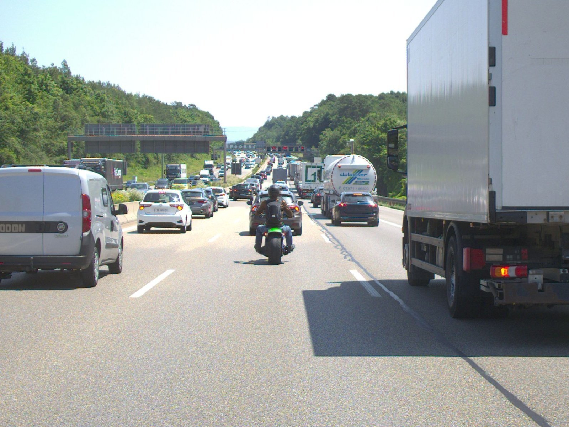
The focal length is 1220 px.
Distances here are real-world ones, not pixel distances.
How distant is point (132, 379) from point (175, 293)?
7994mm

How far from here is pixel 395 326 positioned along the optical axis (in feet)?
45.0

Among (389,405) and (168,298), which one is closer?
(389,405)

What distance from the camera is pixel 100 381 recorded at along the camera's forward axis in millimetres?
9655

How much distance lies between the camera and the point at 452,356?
1132cm

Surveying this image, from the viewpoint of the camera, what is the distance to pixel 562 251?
12.7m

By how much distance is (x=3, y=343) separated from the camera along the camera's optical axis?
1205 centimetres

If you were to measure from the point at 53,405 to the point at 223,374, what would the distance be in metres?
1.91

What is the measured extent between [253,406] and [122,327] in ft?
16.8

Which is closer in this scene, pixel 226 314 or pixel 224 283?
pixel 226 314

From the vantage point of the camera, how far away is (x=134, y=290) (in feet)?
60.0

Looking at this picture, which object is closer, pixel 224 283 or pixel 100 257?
pixel 100 257

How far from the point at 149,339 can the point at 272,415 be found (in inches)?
170

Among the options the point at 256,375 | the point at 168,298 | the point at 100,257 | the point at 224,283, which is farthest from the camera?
the point at 224,283

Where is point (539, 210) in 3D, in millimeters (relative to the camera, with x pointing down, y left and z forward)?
(-28, -2346, 11204)

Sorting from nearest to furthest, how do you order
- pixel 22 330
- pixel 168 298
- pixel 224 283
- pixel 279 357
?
pixel 279 357
pixel 22 330
pixel 168 298
pixel 224 283

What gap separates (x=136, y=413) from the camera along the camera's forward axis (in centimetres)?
831

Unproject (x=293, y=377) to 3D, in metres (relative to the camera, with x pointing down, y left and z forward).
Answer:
(1.33, -0.08, 9.91)

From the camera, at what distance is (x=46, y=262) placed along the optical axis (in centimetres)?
1790

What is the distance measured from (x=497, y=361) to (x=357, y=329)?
2779 mm

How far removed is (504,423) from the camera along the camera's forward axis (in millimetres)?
7966

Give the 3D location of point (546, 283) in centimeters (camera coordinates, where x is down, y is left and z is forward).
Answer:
(66, -249, 1156)

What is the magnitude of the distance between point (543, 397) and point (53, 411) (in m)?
3.56
